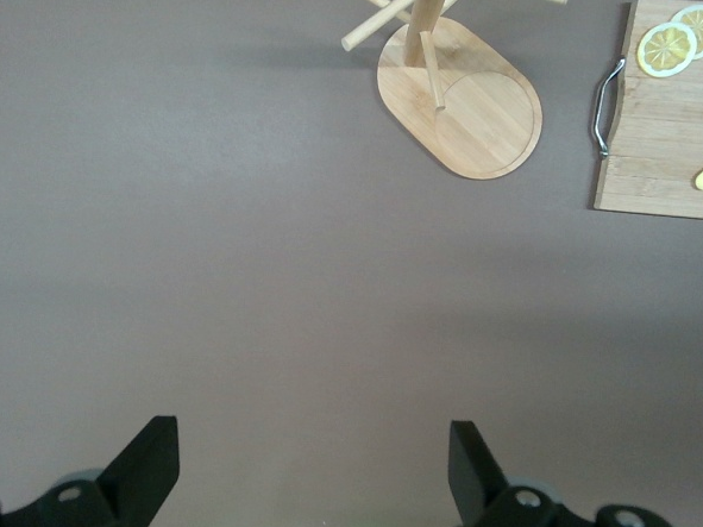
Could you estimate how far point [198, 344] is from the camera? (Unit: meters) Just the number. 0.63
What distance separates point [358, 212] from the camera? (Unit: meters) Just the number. 0.59
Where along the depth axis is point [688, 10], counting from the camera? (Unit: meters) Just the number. 0.52
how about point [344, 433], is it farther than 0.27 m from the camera Yes.
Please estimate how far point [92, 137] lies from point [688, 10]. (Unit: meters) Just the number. 0.72
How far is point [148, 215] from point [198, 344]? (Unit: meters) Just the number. 0.19
